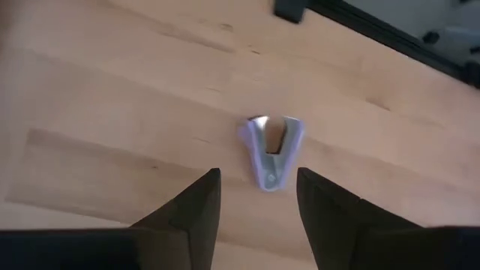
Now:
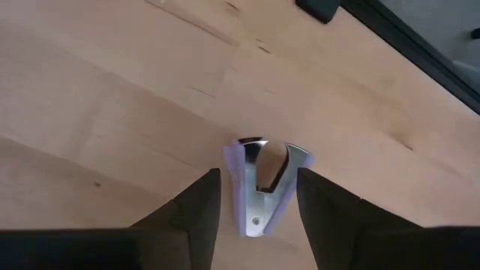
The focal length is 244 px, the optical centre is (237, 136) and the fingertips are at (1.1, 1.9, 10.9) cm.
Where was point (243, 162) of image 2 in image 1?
[253, 134]
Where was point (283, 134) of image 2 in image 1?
[280, 109]
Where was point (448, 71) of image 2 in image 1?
[413, 45]
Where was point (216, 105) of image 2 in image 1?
[226, 97]
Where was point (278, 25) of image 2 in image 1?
[263, 32]
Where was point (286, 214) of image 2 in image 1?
[293, 169]
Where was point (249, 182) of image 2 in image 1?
[260, 149]
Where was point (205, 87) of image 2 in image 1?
[215, 86]
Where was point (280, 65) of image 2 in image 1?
[269, 61]
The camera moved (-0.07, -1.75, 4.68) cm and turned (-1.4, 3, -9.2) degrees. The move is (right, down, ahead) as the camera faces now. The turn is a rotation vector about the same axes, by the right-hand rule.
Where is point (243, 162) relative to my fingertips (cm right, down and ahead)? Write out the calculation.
In image 1: (253, 134)
Lens distortion: small
Corrected for the turn = (253, 134) rotated by (1.4, -3, 9.2) degrees = (241, 130)
Disparity in y = 130 - 162 = -32 px
Pixels from centre = 130 - 136 = -6 px
Depth = (focal length * move down - pixels from centre * move ahead) / disparity = (244 * (-1.75) - (-6) * 4.68) / (-32) = (-427 - (-28.08)) / (-32) = -398.92 / (-32) = 12.5 cm
Right of the camera = (x - centre x) * depth / focal length = (243 - 237) * 12.5 / 244 = 0.3 cm
Down from the camera = (y - centre y) * depth / focal length = (162 - 136) * 12.5 / 244 = 1.3 cm
From the fingertips = (right, down, depth) - fingertips = (0.3, 1.3, 12.5) - (1.1, 1.9, 10.9) = (-0.8, -0.6, 1.6) cm
Between the fingers? no
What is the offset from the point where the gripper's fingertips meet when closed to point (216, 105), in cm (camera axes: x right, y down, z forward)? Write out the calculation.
In image 1: (226, 97)
Lens distortion: small, but the point shifts too little to triangulate reliably
Depth ≈ 13.2 cm
Right of the camera = (x - centre x) * depth / focal length = (216 - 237) * 13.2 / 244 = -1.1 cm
Down from the camera = (y - centre y) * depth / focal length = (105 - 136) * 13.2 / 244 = -1.7 cm
From the fingertips = (right, down, depth) - fingertips = (-1.1, -1.7, 13.2) - (1.1, 1.9, 10.9) = (-2.2, -3.6, 2.3) cm
Between the fingers? no
